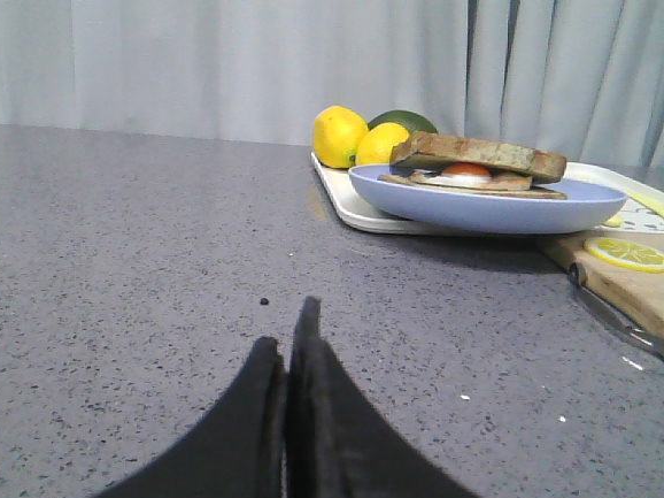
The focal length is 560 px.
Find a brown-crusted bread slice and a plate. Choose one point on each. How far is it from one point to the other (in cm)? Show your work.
Brown-crusted bread slice: at (425, 150), depth ≈ 46.4 cm
Plate: at (591, 204), depth ≈ 39.7 cm
Offset in the image plane ≈ 11.2 cm
Depth offset = 46.4 - 39.7 = 6.7 cm
Distance = √(offset in the image plane² + depth offset²) = √(11.2² + 6.7²) = 13.1 cm
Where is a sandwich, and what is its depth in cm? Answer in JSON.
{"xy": [473, 166], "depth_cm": 47.5}
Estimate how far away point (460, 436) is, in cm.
24.4
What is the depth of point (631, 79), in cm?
79.5
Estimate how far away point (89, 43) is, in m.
0.712
